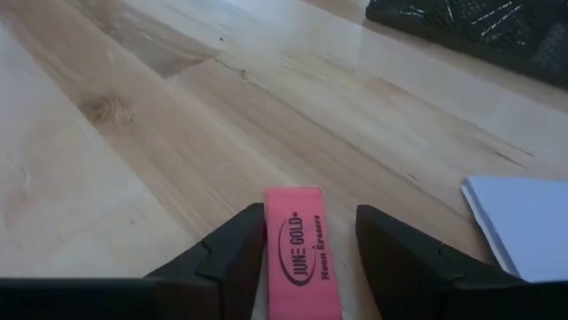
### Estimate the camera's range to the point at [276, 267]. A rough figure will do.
Approximately 78 millimetres

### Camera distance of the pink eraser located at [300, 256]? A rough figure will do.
Approximately 80 millimetres

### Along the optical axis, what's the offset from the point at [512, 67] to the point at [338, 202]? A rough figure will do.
Approximately -56 millimetres

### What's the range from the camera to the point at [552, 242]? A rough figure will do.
Approximately 89 millimetres

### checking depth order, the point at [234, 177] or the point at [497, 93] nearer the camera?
The point at [234, 177]

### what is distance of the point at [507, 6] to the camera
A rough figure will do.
Approximately 161 millimetres

